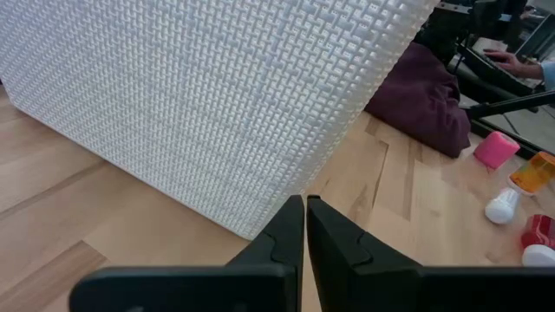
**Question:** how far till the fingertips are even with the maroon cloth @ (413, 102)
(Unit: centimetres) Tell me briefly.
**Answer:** Something like 36.3 centimeters.

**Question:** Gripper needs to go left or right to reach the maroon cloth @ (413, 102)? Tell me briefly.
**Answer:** Right for the maroon cloth @ (413, 102).

